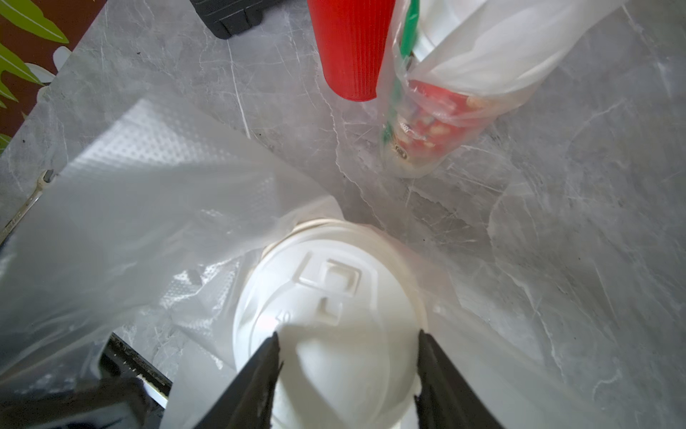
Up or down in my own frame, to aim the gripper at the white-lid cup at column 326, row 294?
up
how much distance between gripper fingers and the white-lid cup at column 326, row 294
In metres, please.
0.024 meters
